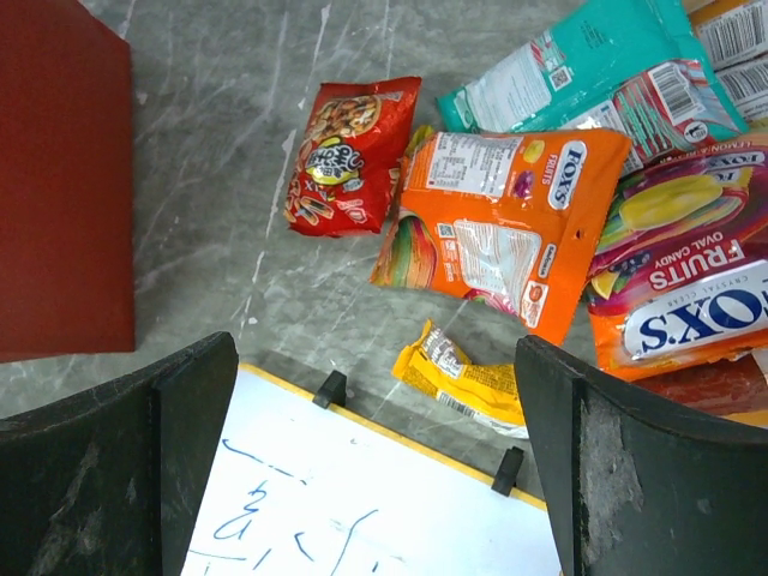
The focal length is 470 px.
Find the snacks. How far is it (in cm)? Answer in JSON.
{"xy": [504, 228], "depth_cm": 30.1}
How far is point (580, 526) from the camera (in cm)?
9.8
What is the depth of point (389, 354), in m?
0.390
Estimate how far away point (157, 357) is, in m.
0.453
